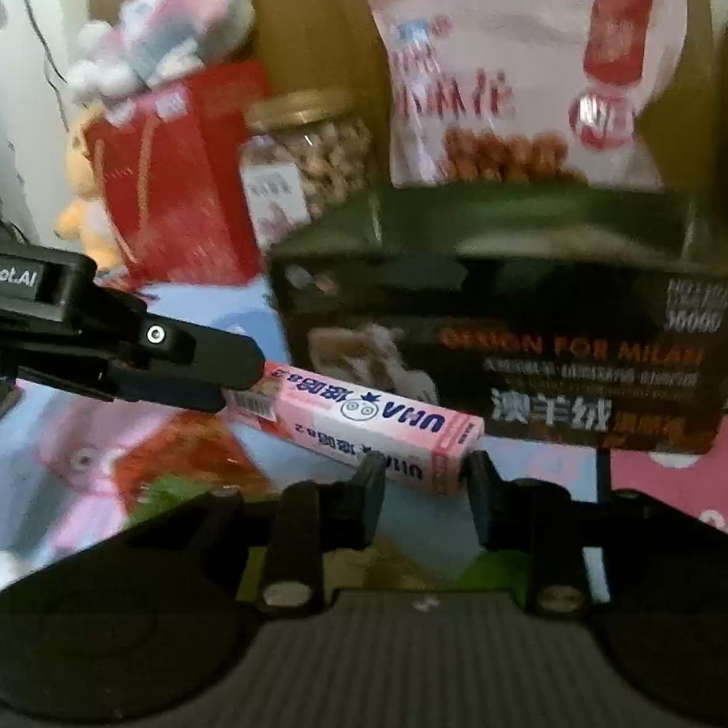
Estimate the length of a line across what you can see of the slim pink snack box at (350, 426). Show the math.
Real span ≈ 2.8 cm
Edges: (341, 461), (362, 386)
Span in pixels = √((362 − 341)² + (461 − 386)²) = 78 px
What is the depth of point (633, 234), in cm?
23.7
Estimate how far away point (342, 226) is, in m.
0.23
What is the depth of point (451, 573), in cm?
14.2
